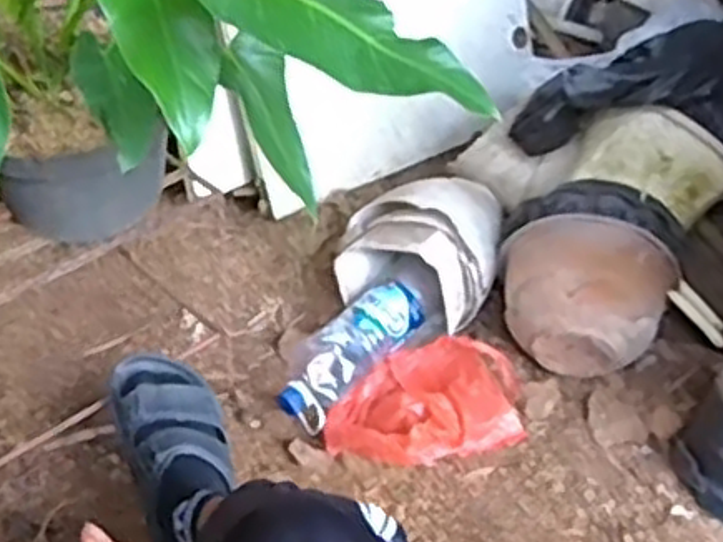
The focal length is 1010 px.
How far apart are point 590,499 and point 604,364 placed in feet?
0.605

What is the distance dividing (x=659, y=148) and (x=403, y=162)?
0.488m

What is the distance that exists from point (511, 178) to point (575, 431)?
0.458 meters

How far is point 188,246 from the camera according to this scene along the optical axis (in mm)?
1499

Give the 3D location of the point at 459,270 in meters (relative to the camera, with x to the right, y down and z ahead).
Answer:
(0.124, -0.001, 1.281)

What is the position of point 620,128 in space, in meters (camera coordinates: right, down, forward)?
(0.326, -0.179, 1.291)

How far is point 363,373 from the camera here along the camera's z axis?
125.5 cm

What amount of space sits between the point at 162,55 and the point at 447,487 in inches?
25.64

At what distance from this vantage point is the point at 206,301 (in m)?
1.392

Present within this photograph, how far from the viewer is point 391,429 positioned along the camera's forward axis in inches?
45.26

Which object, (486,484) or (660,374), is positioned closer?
(486,484)

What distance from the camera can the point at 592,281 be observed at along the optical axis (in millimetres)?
1195

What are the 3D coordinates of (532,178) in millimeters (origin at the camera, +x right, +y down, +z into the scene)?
(254, -137, 1514)

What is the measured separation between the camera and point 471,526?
1.102m

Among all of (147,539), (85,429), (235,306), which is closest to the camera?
(147,539)

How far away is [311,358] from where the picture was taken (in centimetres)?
122.5

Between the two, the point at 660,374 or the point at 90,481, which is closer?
the point at 90,481

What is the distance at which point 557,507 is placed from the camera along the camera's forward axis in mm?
1113

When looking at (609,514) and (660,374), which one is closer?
(609,514)

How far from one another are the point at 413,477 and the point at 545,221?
34.8 cm

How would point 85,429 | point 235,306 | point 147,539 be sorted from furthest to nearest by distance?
1. point 235,306
2. point 85,429
3. point 147,539

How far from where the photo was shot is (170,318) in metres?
1.401

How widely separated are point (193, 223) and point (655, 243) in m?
0.698
